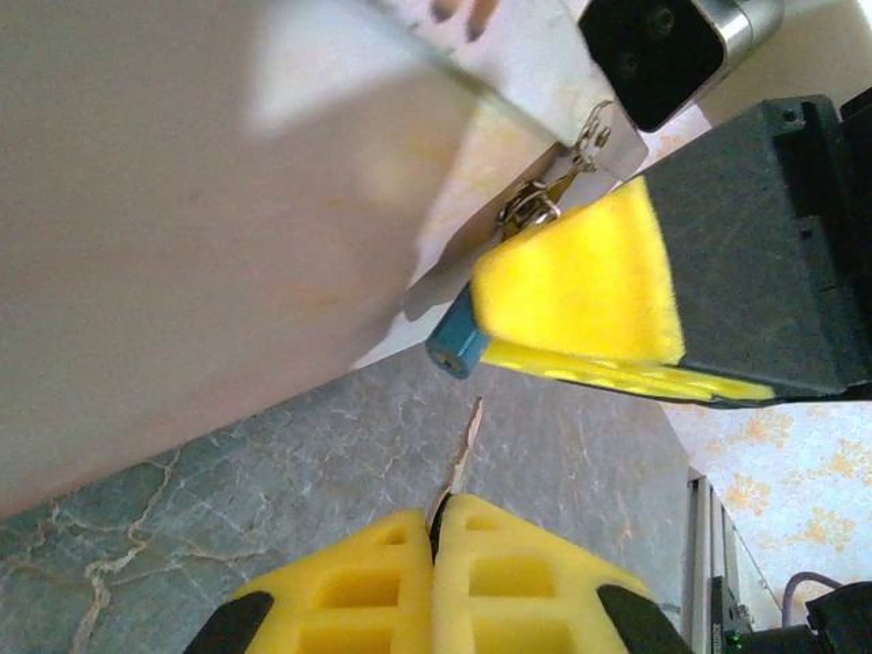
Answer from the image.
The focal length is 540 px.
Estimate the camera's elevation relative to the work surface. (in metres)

0.137m

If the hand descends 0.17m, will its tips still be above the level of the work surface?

No

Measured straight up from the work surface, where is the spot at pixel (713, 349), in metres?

0.130m

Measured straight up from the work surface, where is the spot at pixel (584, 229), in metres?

0.121m

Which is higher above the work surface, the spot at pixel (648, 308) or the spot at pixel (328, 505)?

The spot at pixel (648, 308)

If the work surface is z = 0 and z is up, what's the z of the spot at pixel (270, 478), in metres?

0.000m

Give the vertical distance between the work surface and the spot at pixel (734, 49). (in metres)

0.165m

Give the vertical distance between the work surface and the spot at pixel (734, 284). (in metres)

0.138m

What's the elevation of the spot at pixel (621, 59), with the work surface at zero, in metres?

0.143m

